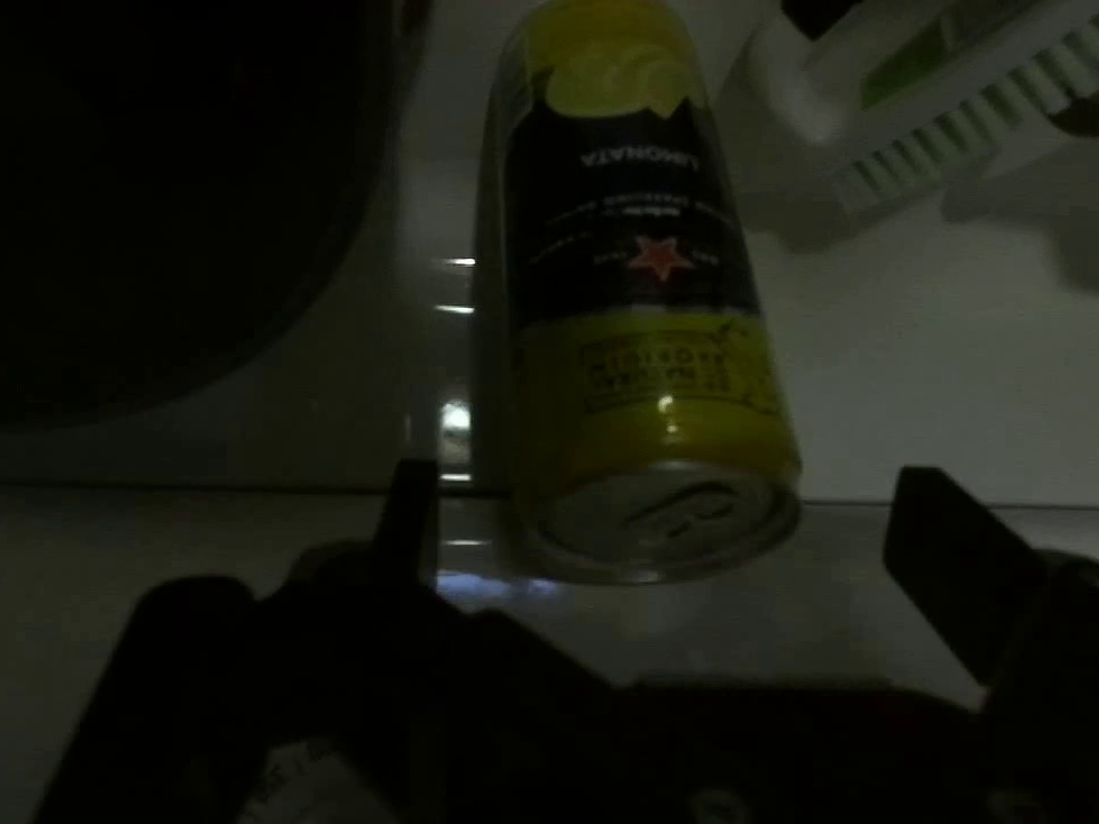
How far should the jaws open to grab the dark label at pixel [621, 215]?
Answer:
1.9 in
